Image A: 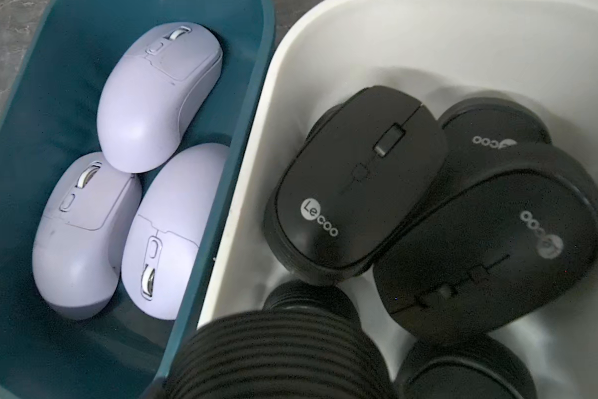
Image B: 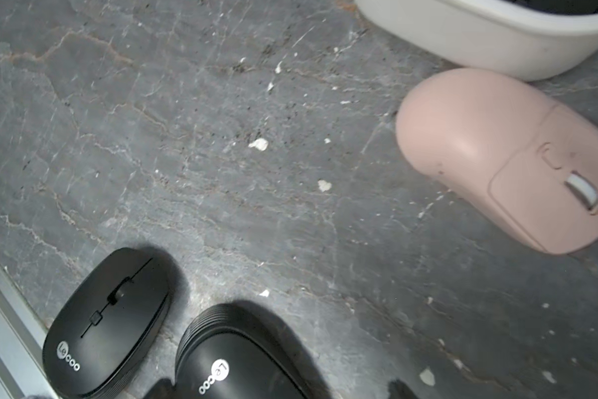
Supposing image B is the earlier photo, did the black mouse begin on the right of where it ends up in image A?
no
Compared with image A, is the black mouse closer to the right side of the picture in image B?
no
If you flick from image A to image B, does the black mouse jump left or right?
left
